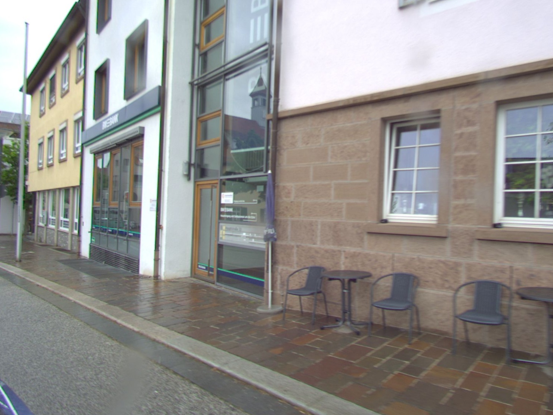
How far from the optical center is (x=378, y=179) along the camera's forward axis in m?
5.18

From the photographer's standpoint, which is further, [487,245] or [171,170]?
[171,170]

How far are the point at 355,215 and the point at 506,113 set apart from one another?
7.47ft

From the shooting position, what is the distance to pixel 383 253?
5.03 meters

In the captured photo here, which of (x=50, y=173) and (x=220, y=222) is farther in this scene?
(x=50, y=173)

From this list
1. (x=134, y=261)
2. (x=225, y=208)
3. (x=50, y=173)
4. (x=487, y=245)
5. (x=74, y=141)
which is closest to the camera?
(x=487, y=245)

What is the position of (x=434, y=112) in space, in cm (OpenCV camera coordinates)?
(211, -123, 487)

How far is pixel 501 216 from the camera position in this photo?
427cm

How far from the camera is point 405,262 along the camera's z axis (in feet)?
15.8

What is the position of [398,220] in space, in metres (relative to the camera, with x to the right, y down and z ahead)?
(1.72, 0.18, 5.12)

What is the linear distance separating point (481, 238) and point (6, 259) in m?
16.0

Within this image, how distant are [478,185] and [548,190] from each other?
724 mm

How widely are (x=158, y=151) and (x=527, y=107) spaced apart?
7.35m

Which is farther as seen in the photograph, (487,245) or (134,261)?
(134,261)

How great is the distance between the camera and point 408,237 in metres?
4.80

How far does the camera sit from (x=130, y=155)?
1212 centimetres

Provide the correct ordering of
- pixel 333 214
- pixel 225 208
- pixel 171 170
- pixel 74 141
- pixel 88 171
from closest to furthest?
pixel 333 214 → pixel 225 208 → pixel 171 170 → pixel 88 171 → pixel 74 141

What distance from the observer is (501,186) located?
428cm

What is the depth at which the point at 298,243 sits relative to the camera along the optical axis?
604 cm

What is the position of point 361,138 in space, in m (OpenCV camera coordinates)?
(1.24, -0.97, 5.36)

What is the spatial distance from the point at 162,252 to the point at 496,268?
6.92 meters

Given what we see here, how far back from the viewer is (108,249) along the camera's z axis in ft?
40.0

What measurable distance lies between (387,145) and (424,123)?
61 centimetres
